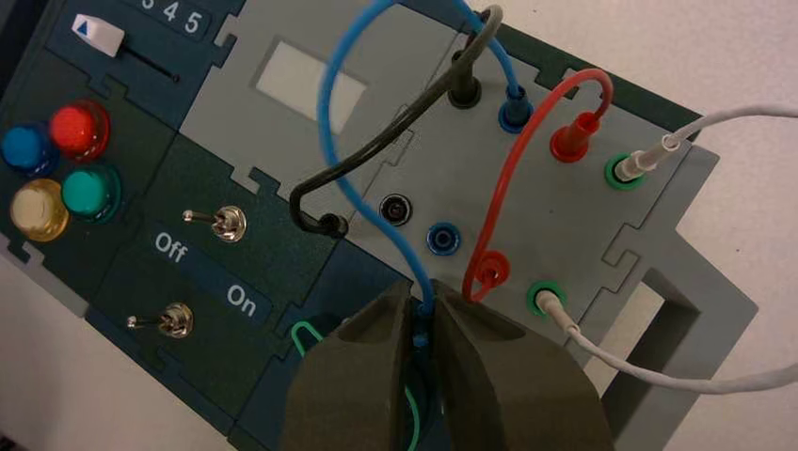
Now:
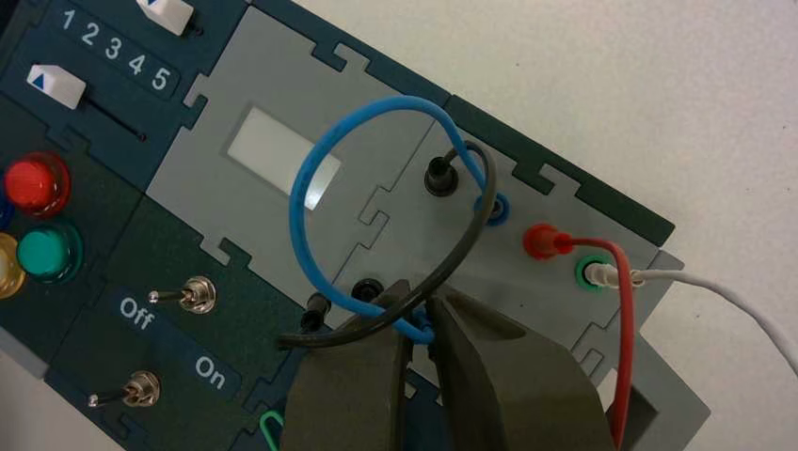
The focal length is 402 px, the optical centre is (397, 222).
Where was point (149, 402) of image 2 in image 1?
[183, 333]
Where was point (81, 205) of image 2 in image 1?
[119, 147]
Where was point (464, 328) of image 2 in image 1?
on the gripper
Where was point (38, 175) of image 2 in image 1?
[80, 120]
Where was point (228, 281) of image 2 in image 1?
[257, 209]
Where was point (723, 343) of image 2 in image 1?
[767, 277]
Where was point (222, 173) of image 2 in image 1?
[251, 105]
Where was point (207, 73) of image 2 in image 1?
[236, 13]
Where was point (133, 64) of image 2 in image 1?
[167, 11]
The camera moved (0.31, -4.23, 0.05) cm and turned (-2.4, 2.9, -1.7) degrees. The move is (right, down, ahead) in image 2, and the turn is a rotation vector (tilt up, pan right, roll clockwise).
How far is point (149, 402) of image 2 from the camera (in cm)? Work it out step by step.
Match in image 1: (183, 333)
Lens distortion: small
With the camera's turn undone = (183, 333) rotated by (2.4, -2.9, 1.7) degrees = (156, 311)
Shift in y = 311 − 402 = -91 px
Pixels from centre = 311 − 222 = 89 px
Depth = (focal length × move down − pixels from centre × move ahead) / shift = (402 × (-4.23) − 89 × 0.05) / (-91) = (-1700.46 − 4.45) / (-91) = -1704.91 / (-91) = 18.7 cm
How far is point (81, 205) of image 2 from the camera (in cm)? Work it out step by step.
Match in image 1: (119, 147)
Lens distortion: small
With the camera's turn undone = (119, 147) rotated by (2.4, -2.9, 1.7) degrees = (88, 117)
Shift in y = 117 − 205 = -88 px
Pixels from centre = 117 − 222 = -105 px
Depth = (focal length × move down − pixels from centre × move ahead) / shift = (402 × (-4.23) − (-105) × 0.05) / (-88) = (-1700.46 − (-5.25)) / (-88) = -1695.21 / (-88) = 19.3 cm
